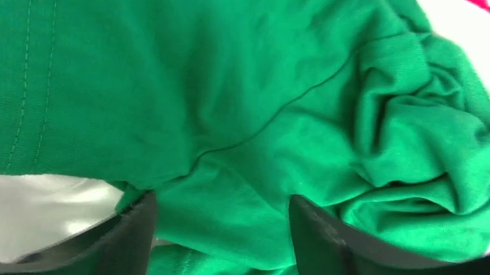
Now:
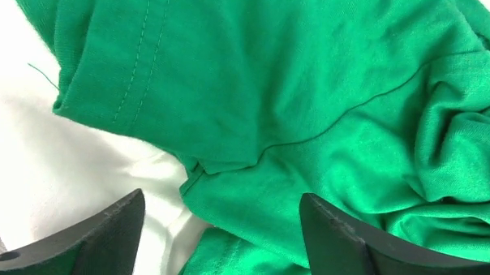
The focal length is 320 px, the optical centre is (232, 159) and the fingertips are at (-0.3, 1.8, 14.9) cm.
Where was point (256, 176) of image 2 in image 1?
[193, 185]
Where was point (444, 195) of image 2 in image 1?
[390, 179]
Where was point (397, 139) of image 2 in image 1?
[337, 129]
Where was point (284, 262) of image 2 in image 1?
[241, 268]
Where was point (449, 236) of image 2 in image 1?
[399, 217]
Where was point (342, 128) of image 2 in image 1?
[279, 125]
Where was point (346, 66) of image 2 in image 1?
[274, 61]
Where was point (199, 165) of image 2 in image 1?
[129, 184]
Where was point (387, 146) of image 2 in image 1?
[328, 138]
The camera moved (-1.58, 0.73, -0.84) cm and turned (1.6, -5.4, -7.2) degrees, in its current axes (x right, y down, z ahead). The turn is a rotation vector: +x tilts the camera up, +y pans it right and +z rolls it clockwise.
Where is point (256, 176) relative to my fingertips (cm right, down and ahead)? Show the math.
In image 1: (193, 185)
Lens distortion: small
With the camera's turn undone = (193, 185) rotated by (-1.6, 5.4, 7.2) degrees = (220, 191)
Disparity in x = 220 - 256 = -36 px
Pixels from centre = 220 - 232 = -12 px
Depth = (focal length · move right - pixels from centre · move ahead) / disparity = (320 · (-1.58) - (-12) · (-0.84)) / (-36) = (-505.6 - 10.08) / (-36) = -515.68 / (-36) = 14.3 cm
Right of the camera = (x - centre x) · depth / focal length = (256 - 232) · 14.3 / 320 = 1.1 cm
Down from the camera = (y - centre y) · depth / focal length = (176 - 159) · 14.3 / 320 = 0.8 cm
Offset = (right, down, depth) - fingertips = (1.1, 0.8, 14.3) - (-0.3, 1.8, 14.9) = (1.4, -1.0, -0.6) cm
Between the fingers? maybe
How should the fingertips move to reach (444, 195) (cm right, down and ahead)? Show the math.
In image 1: (390, 179)
Lens distortion: small, but the parallax is too slight for a reliable depth
Depth by eye ≈ 16.4 cm
Right of the camera ≈ 11.1 cm
Down from the camera ≈ 1.8 cm
Offset = (right, down, depth) - fingertips = (11.1, 1.8, 16.4) - (-0.3, 1.8, 14.9) = (11.4, 0.0, 1.5) cm
Between the fingers? no
